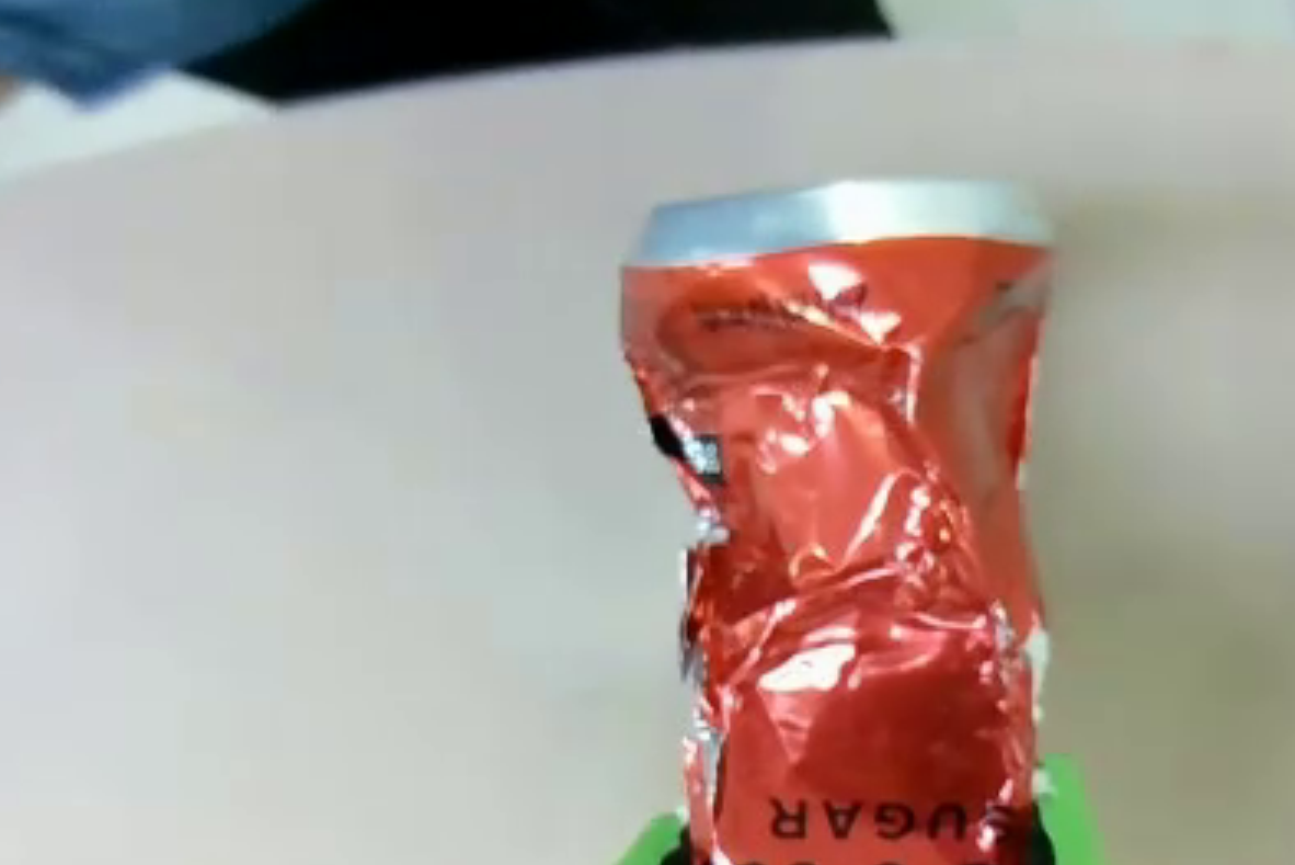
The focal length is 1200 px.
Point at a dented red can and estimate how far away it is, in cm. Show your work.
Location: (833, 343)
Edges: (695, 708), (1033, 708)
Apparent size = 1033 - 695 = 338 px
Real size ≈ 3.8 cm
Depth = focal length · real size / apparent size = 1200 · 3.8 / 338 = 13.5 cm
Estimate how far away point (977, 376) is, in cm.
13.1
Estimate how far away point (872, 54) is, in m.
0.212
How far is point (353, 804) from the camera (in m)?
0.261
